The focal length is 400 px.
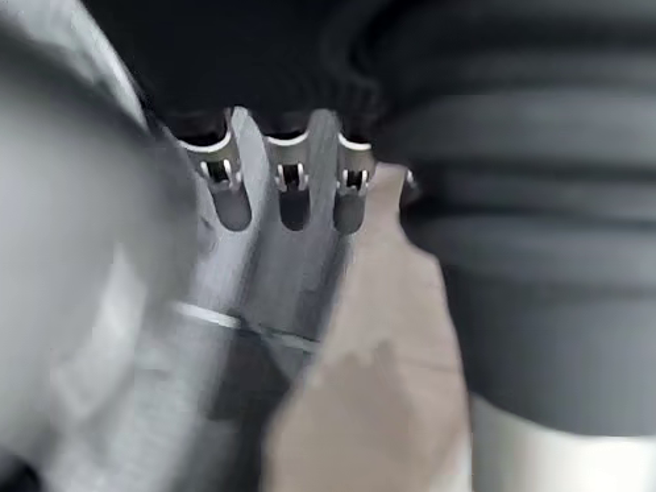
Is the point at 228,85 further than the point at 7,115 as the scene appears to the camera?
No

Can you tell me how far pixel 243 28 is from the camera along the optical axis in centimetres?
6.5

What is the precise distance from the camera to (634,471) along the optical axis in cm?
7.0

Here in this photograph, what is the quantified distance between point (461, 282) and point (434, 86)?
0.032 metres

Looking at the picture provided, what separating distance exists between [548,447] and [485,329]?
0.96 inches

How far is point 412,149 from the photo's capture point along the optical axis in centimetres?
6.1

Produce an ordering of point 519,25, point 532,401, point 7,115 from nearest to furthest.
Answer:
1. point 519,25
2. point 532,401
3. point 7,115

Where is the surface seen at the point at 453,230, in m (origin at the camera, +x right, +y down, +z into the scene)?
(0.019, -0.002, 0.062)

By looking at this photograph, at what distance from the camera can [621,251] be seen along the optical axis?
5.4 cm

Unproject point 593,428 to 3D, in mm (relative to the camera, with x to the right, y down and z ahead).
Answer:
(43, 30, 66)

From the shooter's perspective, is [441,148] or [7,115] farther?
[7,115]

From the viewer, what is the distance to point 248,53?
7.1cm

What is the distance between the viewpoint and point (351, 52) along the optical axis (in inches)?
2.55

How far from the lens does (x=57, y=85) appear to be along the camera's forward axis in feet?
0.475

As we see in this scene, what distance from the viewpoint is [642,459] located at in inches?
2.72

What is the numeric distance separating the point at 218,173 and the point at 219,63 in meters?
0.072

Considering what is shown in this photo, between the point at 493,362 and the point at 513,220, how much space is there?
0.028 metres

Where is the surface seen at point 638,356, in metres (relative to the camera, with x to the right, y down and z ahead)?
(0.045, 0.016, 0.060)

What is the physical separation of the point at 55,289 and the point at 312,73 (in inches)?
5.41

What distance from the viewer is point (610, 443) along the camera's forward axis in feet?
0.223

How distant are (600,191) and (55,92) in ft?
0.547

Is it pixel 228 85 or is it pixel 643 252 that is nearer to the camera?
pixel 643 252

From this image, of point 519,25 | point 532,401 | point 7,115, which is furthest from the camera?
point 7,115
